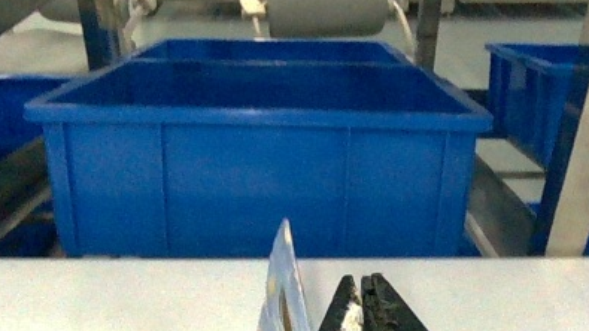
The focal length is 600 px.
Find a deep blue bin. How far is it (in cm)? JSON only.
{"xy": [184, 160], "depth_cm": 60.3}
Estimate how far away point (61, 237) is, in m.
0.63
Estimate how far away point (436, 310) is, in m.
0.51
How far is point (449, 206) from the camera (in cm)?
62.9
